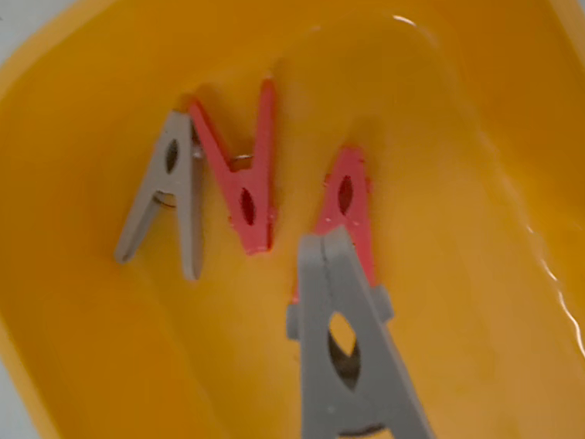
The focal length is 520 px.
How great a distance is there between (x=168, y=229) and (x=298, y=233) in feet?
0.16

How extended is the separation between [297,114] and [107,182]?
75 millimetres

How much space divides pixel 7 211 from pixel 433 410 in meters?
0.16

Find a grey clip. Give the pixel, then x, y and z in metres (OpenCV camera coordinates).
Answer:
(173, 186), at (-0.043, -0.011, 0.193)

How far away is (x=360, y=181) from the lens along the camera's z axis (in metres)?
0.18

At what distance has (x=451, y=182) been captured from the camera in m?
0.18

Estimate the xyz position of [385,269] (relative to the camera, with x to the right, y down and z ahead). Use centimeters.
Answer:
(3.5, 1.7, 19.0)

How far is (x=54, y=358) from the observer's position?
6.11 inches

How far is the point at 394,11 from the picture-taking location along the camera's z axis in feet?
0.61

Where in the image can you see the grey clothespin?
(345, 372)

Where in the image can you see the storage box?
(553,209)

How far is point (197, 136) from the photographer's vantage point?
0.19 m

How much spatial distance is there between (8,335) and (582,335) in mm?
184

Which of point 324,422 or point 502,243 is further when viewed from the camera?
point 502,243

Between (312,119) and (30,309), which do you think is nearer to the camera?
(30,309)

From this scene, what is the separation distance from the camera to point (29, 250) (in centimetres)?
16.4

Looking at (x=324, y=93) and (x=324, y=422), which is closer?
(x=324, y=422)

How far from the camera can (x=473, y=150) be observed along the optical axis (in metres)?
0.18

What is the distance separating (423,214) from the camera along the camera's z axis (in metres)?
0.19

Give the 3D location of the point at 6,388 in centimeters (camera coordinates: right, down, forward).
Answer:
(-11.6, 6.5, 21.8)
